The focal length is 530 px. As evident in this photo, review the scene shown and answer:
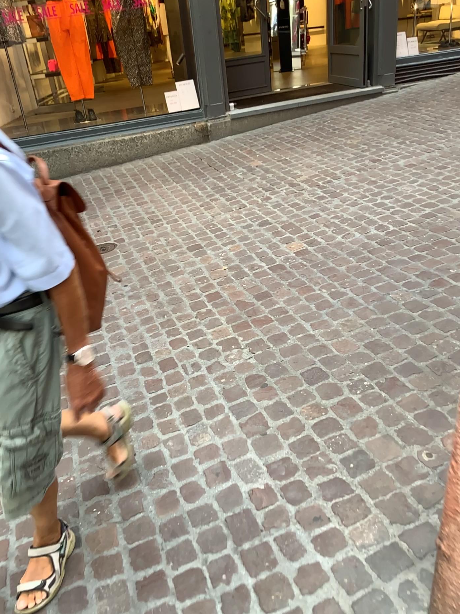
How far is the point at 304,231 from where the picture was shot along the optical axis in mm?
3495

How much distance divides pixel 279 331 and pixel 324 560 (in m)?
1.20

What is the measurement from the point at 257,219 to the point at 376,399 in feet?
6.96

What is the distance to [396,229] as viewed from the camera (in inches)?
129

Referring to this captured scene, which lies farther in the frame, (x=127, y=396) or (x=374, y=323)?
(x=374, y=323)

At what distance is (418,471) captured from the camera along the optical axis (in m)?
1.66

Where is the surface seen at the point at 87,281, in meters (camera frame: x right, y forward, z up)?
(-0.34, 1.28, 0.06)

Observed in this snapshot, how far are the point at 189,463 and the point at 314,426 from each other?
1.52ft

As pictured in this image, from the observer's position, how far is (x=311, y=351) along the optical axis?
2.32m

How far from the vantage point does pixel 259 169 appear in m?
4.86

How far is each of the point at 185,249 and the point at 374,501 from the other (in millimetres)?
2317

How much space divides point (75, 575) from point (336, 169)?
3.78 metres

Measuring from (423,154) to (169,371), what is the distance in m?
3.26

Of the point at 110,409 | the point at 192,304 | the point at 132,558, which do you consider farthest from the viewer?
the point at 192,304

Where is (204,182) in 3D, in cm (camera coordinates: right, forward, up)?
(-23, 478, 113)

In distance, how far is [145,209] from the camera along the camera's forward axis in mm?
4370

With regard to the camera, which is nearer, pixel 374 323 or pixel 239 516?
pixel 239 516

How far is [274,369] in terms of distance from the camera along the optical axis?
2.26 m

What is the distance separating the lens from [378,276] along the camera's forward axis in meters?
2.80

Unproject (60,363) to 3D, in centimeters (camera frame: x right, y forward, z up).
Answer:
(-40, 126, -13)

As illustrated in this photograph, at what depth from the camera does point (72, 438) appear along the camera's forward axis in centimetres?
203

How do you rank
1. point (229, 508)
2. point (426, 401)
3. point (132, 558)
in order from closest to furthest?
1. point (132, 558)
2. point (229, 508)
3. point (426, 401)

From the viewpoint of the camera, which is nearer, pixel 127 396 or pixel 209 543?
pixel 209 543
